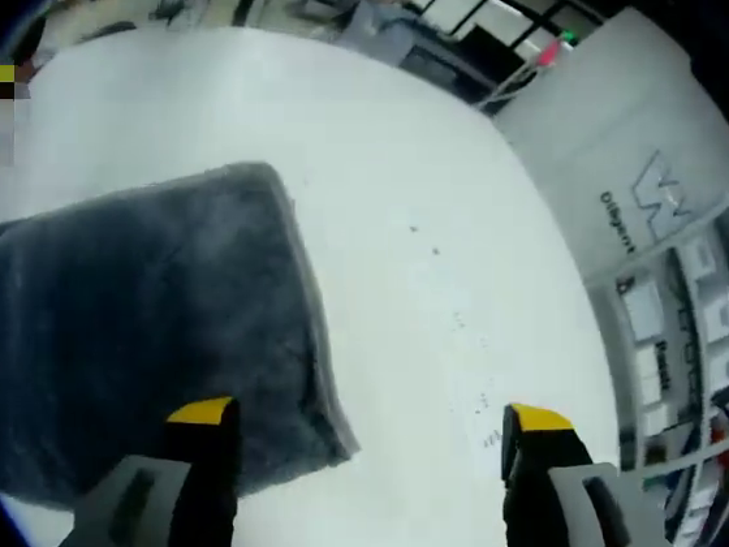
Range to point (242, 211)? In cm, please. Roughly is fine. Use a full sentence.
Point (242, 211) sits 15cm from the camera.
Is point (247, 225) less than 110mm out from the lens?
Nope.
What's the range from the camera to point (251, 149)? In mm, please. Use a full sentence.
In camera coordinates, point (251, 149) has a depth of 219mm.
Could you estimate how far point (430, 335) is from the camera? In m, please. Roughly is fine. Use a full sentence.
The estimated depth of point (430, 335) from the camera is 0.23m.
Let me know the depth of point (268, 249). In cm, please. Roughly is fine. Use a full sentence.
Seen from the camera, point (268, 249) lies at a depth of 15cm.
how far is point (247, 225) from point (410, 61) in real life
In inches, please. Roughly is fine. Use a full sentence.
The segment joining point (410, 61) and point (247, 225) has a length of 83in.
